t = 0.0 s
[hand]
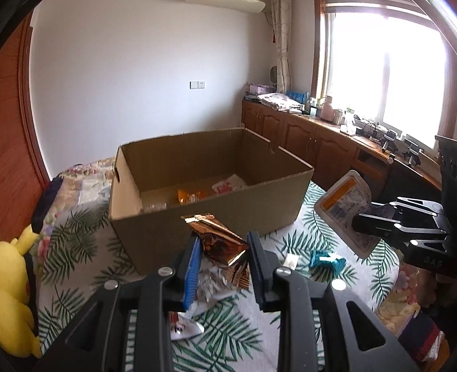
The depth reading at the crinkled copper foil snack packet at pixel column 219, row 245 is 11 cm.
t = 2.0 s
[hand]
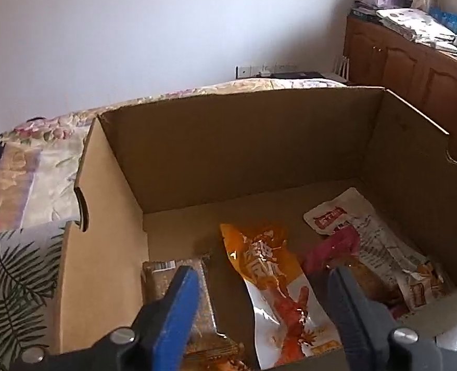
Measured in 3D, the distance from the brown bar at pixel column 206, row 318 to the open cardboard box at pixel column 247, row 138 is 18 cm.
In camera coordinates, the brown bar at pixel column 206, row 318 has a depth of 23 cm.
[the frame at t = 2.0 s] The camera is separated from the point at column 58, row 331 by 11 cm.
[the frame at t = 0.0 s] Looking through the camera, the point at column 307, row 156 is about 151 cm away.
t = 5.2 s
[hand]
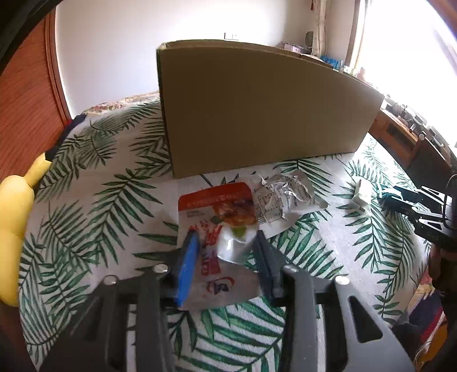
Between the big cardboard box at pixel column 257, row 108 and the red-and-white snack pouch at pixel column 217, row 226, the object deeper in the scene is the big cardboard box.
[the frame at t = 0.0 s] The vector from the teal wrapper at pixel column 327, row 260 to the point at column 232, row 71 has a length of 223 cm.
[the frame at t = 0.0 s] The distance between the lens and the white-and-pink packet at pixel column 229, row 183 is 45 cm.
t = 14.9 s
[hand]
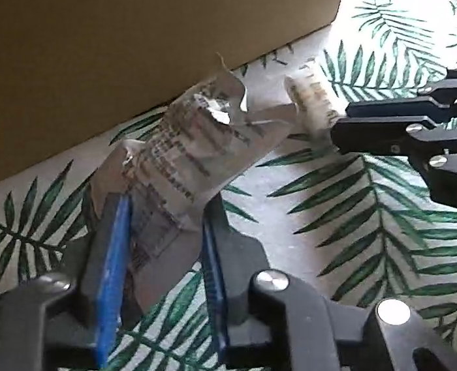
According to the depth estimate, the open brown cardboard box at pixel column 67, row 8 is 13 cm from the camera.
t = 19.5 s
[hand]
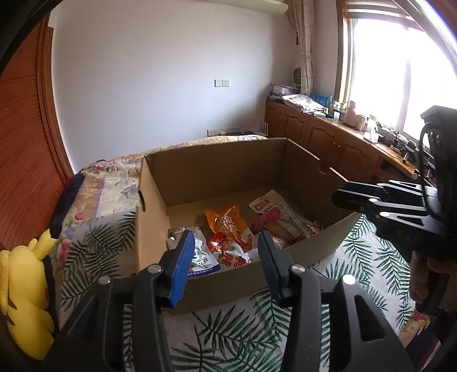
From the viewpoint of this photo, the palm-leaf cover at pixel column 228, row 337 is 17 cm away.
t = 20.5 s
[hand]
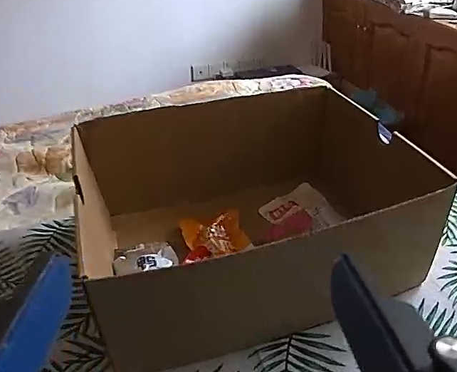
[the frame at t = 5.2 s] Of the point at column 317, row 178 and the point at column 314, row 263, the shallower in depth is the point at column 314, row 263.
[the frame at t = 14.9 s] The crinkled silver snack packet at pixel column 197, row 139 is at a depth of 12 cm.
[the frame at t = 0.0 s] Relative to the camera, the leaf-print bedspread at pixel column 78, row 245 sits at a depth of 25 cm.
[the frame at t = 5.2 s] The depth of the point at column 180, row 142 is 14 cm.
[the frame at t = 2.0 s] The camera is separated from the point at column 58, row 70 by 168 cm.
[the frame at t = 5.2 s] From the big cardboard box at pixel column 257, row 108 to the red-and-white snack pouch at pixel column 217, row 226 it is 10 cm.
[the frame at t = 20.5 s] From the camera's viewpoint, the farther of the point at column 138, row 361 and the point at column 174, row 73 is the point at column 174, row 73.
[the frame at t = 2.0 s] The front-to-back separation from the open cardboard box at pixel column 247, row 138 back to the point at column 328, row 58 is 173 cm.
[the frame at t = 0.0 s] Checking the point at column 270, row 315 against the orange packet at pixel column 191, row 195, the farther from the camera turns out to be the orange packet at pixel column 191, row 195.
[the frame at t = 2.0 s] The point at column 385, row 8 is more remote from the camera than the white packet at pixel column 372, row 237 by 128 cm.
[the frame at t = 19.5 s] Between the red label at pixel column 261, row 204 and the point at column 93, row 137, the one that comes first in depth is the red label at pixel column 261, row 204.
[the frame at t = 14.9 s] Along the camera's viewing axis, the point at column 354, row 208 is 20 cm out.
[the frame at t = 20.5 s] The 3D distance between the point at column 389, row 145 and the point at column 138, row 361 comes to 31 cm.
